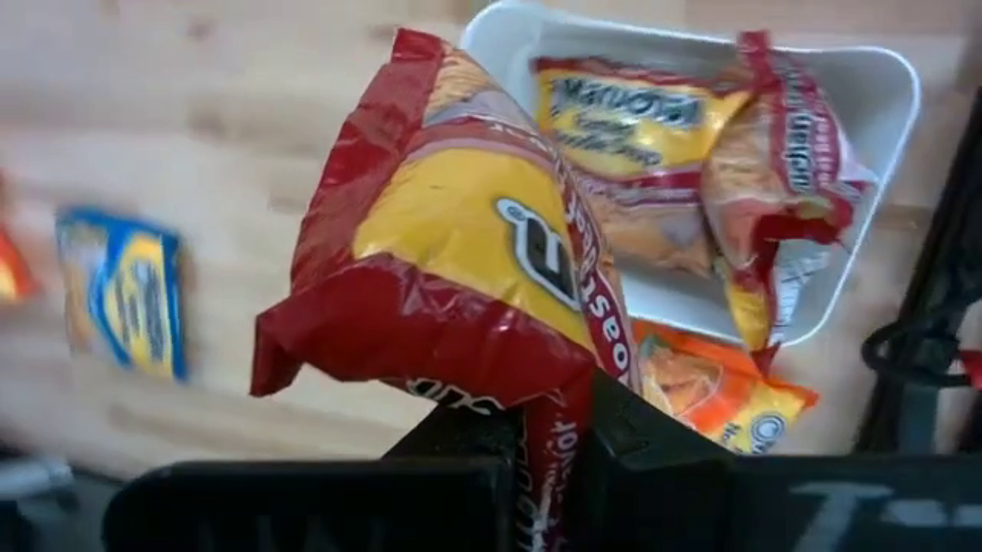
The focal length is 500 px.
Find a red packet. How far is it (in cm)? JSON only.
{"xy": [459, 262], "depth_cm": 7.0}
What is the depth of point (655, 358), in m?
0.321
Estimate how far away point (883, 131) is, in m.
0.229
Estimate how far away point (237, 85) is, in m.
0.383
